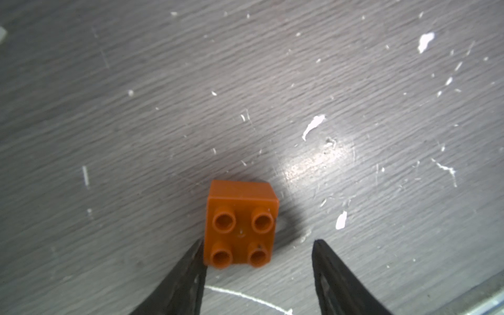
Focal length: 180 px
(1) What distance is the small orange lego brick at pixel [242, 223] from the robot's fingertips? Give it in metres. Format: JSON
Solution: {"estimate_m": 0.030}
